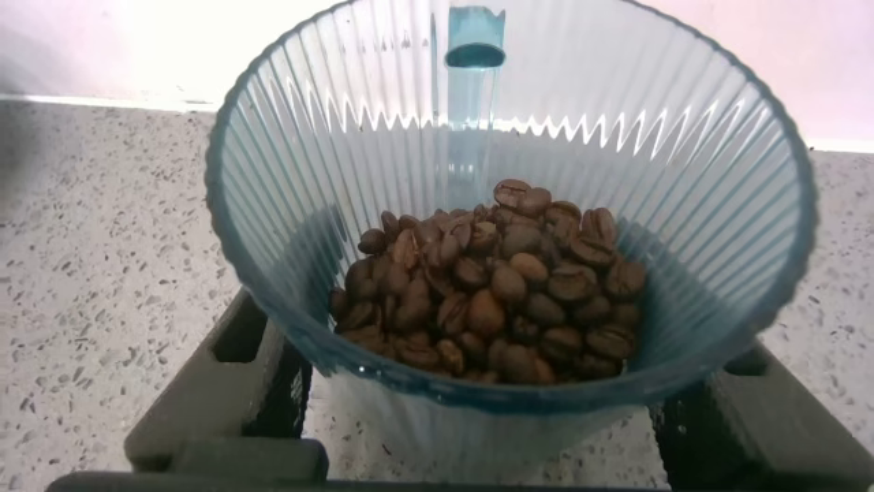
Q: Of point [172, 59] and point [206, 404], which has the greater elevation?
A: Point [206, 404] is higher.
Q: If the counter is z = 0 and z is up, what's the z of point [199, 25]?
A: It's 0.046 metres up.
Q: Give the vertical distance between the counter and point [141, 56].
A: Its height is 0.029 metres.
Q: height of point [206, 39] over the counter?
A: Its height is 0.039 metres.
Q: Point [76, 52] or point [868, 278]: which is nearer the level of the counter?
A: It's point [868, 278].
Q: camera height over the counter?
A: The camera is at 0.150 metres.
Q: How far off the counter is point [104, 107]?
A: It's 0.000 metres up.
